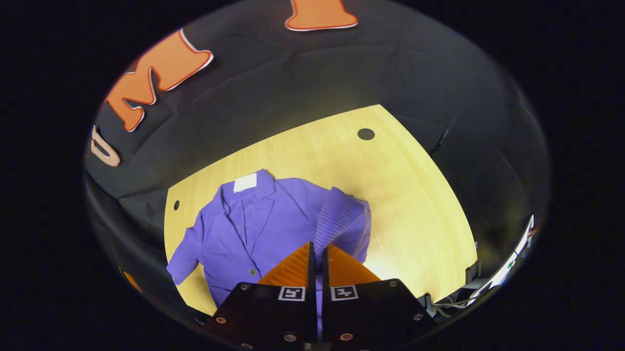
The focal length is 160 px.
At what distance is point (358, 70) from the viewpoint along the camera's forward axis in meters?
0.309

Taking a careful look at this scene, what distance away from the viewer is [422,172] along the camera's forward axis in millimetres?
353

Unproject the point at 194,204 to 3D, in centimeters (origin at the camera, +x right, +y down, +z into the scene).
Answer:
(-45.4, 10.5, 46.1)

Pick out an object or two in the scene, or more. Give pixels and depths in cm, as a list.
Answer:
- purple garment [254,229]: 36.6 cm

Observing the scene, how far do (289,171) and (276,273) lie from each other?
0.371 m

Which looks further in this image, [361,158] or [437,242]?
[361,158]

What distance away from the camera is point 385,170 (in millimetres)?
381

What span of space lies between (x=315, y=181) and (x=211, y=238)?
37.3 cm

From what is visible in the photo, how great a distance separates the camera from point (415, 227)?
288 millimetres

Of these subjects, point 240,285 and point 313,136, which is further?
point 313,136

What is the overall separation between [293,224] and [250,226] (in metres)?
0.123

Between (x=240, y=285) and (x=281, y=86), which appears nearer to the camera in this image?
(x=240, y=285)

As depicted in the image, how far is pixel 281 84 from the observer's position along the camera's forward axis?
307 mm

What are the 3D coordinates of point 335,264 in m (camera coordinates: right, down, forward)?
(0.016, 0.071, 0.099)

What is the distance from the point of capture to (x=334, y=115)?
52.3 centimetres

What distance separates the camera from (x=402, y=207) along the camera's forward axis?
1.056 feet

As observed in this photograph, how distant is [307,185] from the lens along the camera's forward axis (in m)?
0.393

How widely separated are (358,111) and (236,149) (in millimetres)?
478
